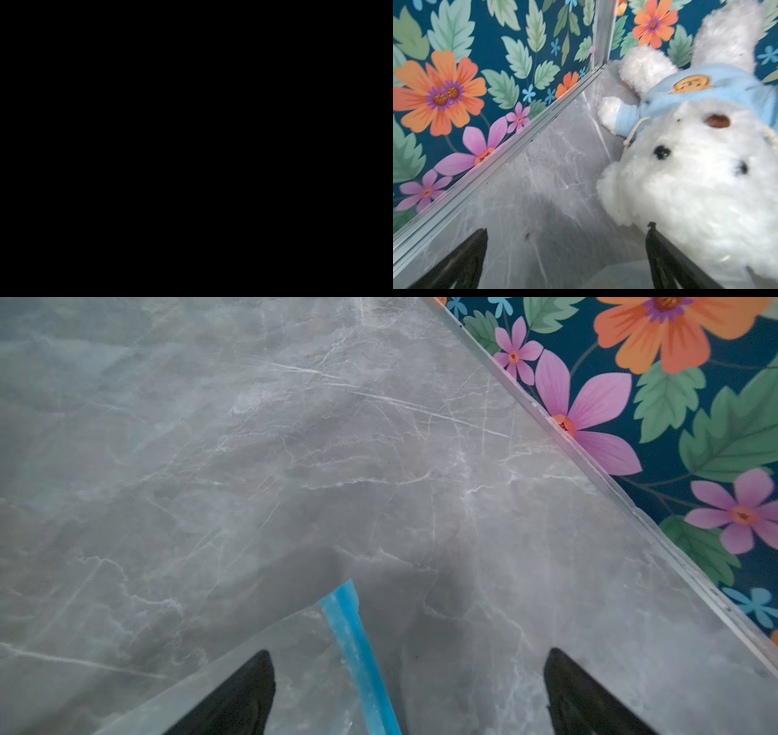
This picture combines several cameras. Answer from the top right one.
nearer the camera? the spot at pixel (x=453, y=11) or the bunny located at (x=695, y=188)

The bunny located at (x=695, y=188) sits closer.

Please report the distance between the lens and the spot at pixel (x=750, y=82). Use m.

It's about 0.163 m away.

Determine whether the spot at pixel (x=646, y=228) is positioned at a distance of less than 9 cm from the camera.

No

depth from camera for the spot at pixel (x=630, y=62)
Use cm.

The spot at pixel (x=630, y=62) sits about 29.3 cm away.

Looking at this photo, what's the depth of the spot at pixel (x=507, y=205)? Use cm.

About 18.1 cm from the camera.

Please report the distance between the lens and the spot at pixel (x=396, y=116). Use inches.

It's about 5.9 in away.

